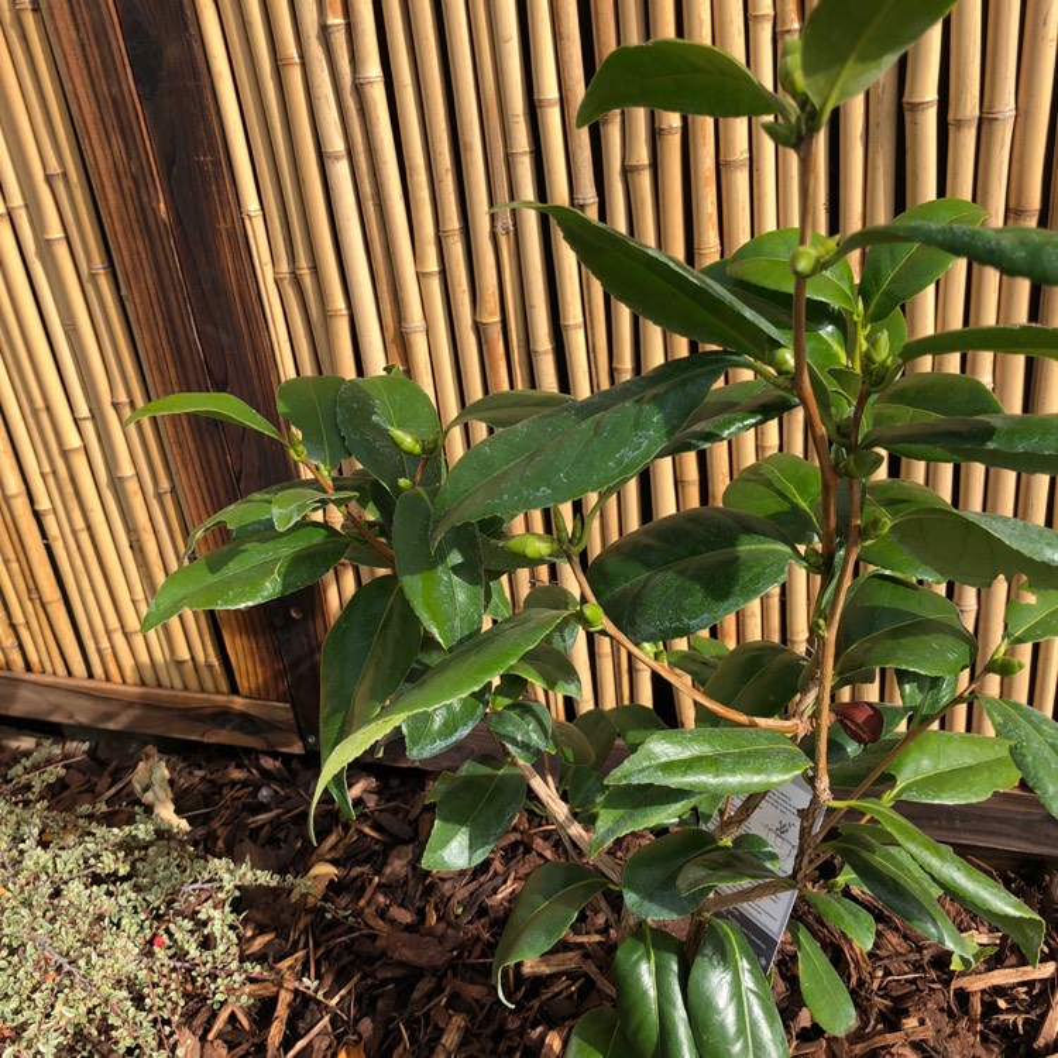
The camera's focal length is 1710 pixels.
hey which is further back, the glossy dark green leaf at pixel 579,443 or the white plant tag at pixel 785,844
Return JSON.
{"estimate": "white plant tag"}
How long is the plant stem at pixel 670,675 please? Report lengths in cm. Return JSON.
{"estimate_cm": 12.3}
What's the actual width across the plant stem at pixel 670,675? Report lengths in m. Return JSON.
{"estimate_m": 0.004}
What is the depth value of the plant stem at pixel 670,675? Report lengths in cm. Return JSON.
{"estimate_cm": 72.2}
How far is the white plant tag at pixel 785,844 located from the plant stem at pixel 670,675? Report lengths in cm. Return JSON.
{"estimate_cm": 23.2}
